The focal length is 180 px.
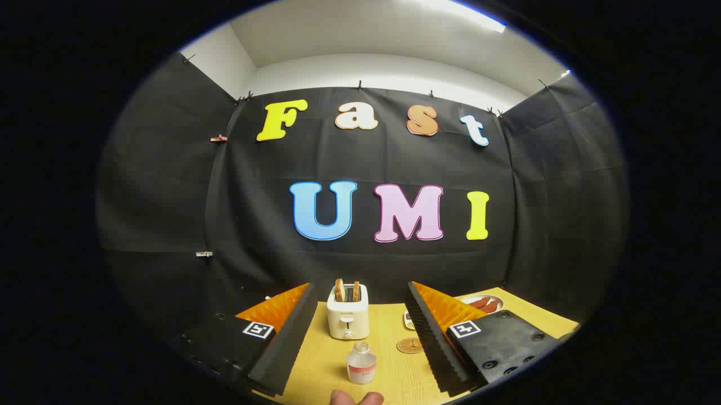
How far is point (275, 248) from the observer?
2.485ft

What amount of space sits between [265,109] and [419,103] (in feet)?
3.16

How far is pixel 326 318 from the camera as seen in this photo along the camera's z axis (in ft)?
1.80

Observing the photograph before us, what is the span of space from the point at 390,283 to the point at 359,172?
0.61 metres

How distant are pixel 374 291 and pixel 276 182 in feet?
2.44

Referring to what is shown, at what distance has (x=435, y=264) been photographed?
823 mm

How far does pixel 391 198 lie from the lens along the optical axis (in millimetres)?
834

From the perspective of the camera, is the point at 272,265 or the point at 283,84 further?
the point at 283,84

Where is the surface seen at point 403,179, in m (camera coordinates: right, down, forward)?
(0.177, -0.166, 0.858)

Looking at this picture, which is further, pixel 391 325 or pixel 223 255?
pixel 223 255

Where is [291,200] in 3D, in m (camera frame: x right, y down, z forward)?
(-0.342, -0.050, 0.794)

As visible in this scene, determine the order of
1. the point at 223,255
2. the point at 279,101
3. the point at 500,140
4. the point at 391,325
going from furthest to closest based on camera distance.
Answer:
1. the point at 500,140
2. the point at 279,101
3. the point at 223,255
4. the point at 391,325

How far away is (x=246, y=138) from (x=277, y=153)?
0.858ft

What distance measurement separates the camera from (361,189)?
83.1 cm

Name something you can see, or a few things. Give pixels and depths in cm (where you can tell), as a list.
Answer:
- small clear bottle (360, 364)
- white toaster (348, 319): 40.1 cm
- plate (483, 303): 55.5 cm
- yellow wooden table (394, 373)
- round brown coaster (410, 346)

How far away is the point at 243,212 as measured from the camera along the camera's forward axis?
2.490 feet

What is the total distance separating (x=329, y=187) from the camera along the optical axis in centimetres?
81.8

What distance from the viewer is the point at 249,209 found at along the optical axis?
30.05 inches
